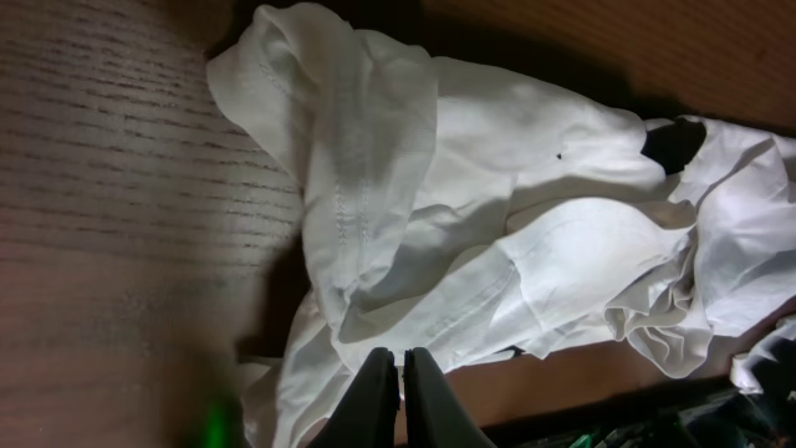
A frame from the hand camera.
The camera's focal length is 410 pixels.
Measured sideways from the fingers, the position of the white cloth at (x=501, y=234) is 0.042 m to the right.
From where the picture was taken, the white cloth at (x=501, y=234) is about 0.164 m away.
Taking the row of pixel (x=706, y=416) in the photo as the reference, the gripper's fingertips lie above it.
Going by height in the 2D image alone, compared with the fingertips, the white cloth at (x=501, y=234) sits higher.
